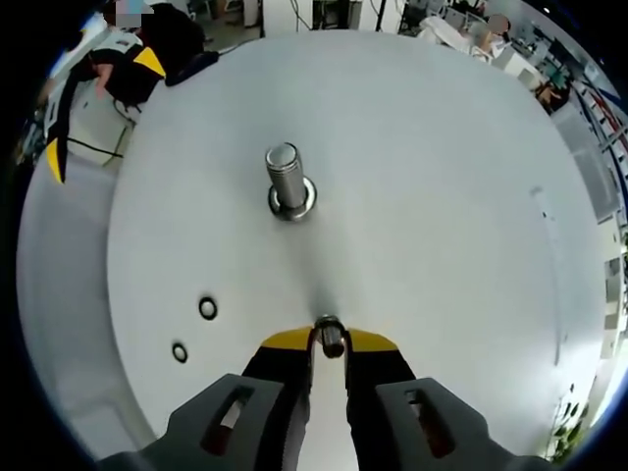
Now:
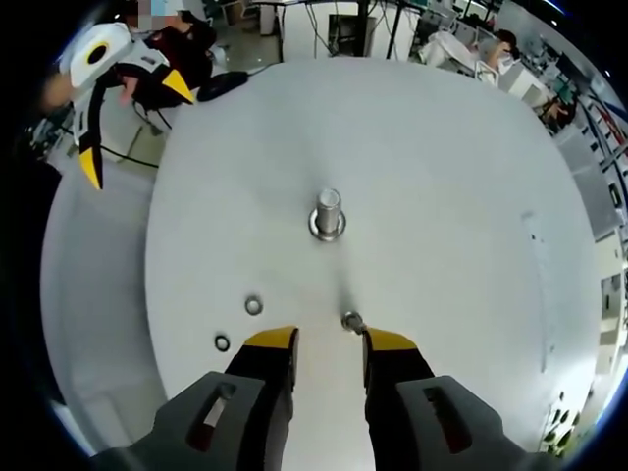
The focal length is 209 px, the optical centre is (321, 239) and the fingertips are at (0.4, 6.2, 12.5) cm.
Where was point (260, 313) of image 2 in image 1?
[215, 316]
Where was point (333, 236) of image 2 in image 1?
[300, 214]
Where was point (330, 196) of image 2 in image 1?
[280, 152]
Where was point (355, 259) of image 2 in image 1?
[332, 244]
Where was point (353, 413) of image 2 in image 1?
[337, 414]
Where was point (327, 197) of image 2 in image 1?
[275, 154]
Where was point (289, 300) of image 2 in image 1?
[249, 299]
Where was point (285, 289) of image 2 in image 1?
[243, 286]
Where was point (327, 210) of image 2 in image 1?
[282, 175]
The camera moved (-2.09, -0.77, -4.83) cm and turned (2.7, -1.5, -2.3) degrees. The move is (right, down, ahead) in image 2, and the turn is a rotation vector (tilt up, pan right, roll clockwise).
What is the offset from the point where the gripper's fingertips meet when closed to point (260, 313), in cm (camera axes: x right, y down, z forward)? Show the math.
Same point in image 1: (215, 316)
Lens distortion: too large to triangulate
Estimated depth ≈ 19.0 cm
Right of the camera ≈ -6.0 cm
Down from the camera ≈ 7.2 cm
Offset = (right, down, depth) - fingertips = (-6.0, 7.2, 19.0) - (0.4, 6.2, 12.5) = (-6.4, 1.0, 6.5) cm
If I closed now, would that point be between the fingertips? no
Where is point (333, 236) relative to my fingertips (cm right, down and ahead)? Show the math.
Same point in image 1: (300, 214)
Lens distortion: small
Without the rotation = (300, 214) rotated by (-2.7, 1.5, 2.3) degrees = (306, 223)
Shift in x = 306 - 333 = -27 px
Pixels from centre = 306 - 321 = -15 px
Depth = (focal length · move right - pixels from centre · move ahead) / shift = (209 · (-2.09) - (-15) · (-4.83)) / (-27) = (-436.81 - 72.45) / (-27) = -509.26 / (-27) = 18.9 cm
Right of the camera = (x - centre x) · depth / focal length = (333 - 321) · 18.9 / 209 = 1.1 cm
Down from the camera = (y - centre y) · depth / focal length = (236 - 239) · 18.9 / 209 = -0.3 cm
Offset = (right, down, depth) - fingertips = (1.1, -0.3, 18.9) - (0.4, 6.2, 12.5) = (0.7, -6.5, 6.4) cm
If I closed now, would that point be between the fingertips? no
